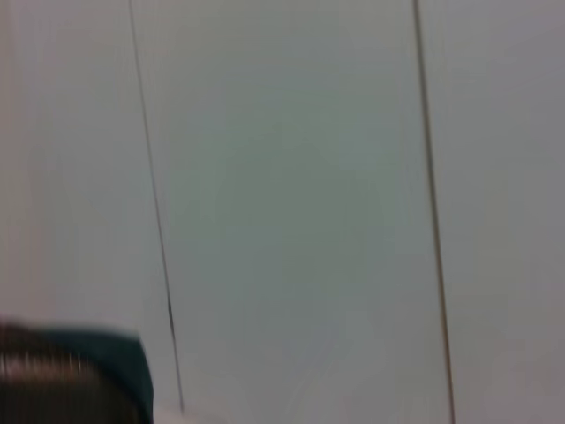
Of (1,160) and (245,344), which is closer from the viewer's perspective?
(245,344)

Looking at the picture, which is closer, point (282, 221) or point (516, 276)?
point (516, 276)

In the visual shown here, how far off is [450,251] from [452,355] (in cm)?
8.2

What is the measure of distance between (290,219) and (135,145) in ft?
0.85

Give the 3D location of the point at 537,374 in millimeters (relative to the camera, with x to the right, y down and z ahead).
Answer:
(170, 110, 369)

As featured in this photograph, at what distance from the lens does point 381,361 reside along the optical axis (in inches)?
17.95

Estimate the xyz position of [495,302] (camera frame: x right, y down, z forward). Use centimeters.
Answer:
(14.6, 6.2, 37.9)

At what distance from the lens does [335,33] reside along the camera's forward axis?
0.43 metres

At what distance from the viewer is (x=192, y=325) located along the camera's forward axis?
63.1 centimetres

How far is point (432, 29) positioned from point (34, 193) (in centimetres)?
72.1

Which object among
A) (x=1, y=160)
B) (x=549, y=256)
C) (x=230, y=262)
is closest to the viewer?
(x=549, y=256)

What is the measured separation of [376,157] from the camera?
0.42 m

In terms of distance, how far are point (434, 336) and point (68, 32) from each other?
0.62 m

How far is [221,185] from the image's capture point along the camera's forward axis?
1.813 ft

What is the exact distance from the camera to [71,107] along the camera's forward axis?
74.9 centimetres

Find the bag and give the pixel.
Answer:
(97, 372)

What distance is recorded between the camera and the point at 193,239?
0.60 meters

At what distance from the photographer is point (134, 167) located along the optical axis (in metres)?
0.66
